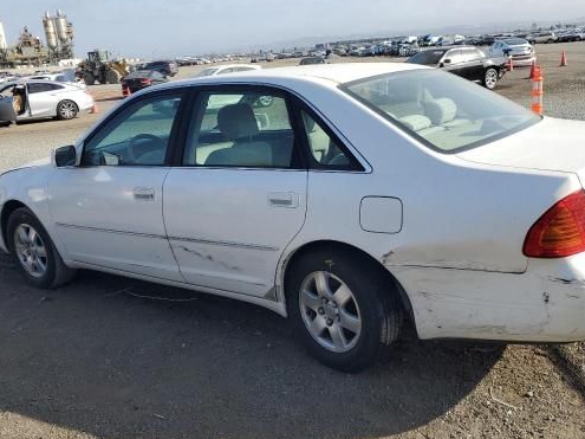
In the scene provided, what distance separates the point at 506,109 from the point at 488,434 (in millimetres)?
2013

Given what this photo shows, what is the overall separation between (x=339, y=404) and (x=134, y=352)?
1515mm

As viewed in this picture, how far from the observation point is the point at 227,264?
13.2ft

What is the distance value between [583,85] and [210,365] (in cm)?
2012

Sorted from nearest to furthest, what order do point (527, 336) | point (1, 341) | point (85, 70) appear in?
point (527, 336), point (1, 341), point (85, 70)

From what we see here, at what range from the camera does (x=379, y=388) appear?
3528 millimetres

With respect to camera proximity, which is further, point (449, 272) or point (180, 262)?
point (180, 262)

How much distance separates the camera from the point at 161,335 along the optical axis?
4.46 m

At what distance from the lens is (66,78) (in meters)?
38.3

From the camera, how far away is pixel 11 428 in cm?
352

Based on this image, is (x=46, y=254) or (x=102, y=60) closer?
(x=46, y=254)

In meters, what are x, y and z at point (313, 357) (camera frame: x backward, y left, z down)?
(-3.85, -0.12, 0.81)

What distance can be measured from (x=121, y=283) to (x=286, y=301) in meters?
2.21

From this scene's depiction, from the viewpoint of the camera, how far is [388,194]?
127 inches

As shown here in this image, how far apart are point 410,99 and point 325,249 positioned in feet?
3.29

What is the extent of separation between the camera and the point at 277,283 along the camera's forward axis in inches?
150

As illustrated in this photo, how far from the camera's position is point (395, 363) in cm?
376

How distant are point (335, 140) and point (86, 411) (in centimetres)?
198

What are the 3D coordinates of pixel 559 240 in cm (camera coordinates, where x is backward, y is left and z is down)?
(-285, -116, 9)

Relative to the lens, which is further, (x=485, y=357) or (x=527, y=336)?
(x=485, y=357)

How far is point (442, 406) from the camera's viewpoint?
332 cm

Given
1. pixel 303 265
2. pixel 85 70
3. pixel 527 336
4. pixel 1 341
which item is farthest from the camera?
pixel 85 70

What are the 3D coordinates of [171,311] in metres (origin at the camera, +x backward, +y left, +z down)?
(-4.83, 0.87, 0.67)
